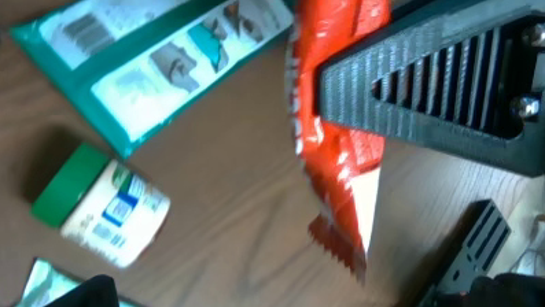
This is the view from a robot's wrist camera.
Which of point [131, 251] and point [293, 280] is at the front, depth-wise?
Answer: point [131, 251]
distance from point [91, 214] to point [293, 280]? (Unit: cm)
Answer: about 22.5 cm
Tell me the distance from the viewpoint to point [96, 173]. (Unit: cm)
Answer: about 33.0 cm
